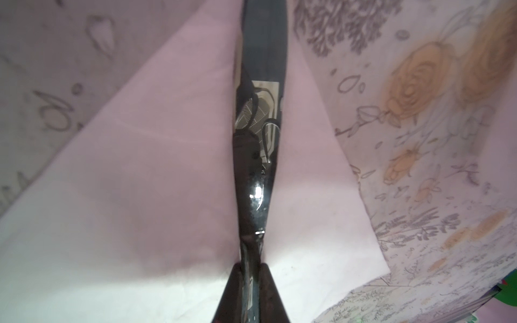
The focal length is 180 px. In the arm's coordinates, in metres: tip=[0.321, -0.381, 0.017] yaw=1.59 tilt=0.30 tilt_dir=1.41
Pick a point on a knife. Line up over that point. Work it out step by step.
Knife: at (248, 287)
Where the gripper would land: (247, 266)
Gap right in the picture ≈ -0.001 m
Gap up in the picture ≈ -0.005 m
Picture right, in the arm's axes = (cos(yaw), sin(yaw)) = (cos(1.59), sin(1.59)) = (-0.019, 1.000)
Picture up, in the arm's axes = (-sin(yaw), cos(yaw)) = (-1.000, -0.019)
Move = gap right × picture right + gap up × picture up = -0.001 × (-0.019, 1.000) + (-0.005) × (-1.000, -0.019) = (0.005, -0.001) m
Goal = tip + move = (0.321, -0.381) + (0.005, -0.001) = (0.326, -0.382) m
Distance to move = √(0.005² + (-0.001)²) = 0.005 m
Already lined up (within 0.02 m)? 0.005 < 0.02, so yes
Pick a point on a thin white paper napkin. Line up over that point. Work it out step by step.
Thin white paper napkin: at (119, 239)
Where the gripper would land: (247, 266)
Gap right in the picture ≈ -0.049 m
Gap up in the picture ≈ 0.035 m
Picture right, in the arm's axes = (cos(yaw), sin(yaw)) = (cos(1.59), sin(1.59)) = (-0.019, 1.000)
Picture up, in the arm's axes = (-sin(yaw), cos(yaw)) = (-1.000, -0.019)
Move = gap right × picture right + gap up × picture up = -0.049 × (-0.019, 1.000) + 0.035 × (-1.000, -0.019) = (-0.034, -0.050) m
Goal = tip + move = (0.321, -0.381) + (-0.034, -0.050) = (0.287, -0.431) m
Distance to move = √((-0.034)² + (-0.050)²) = 0.060 m
Already lined up (within 0.02 m)? 0.060 ≥ 0.02, so no
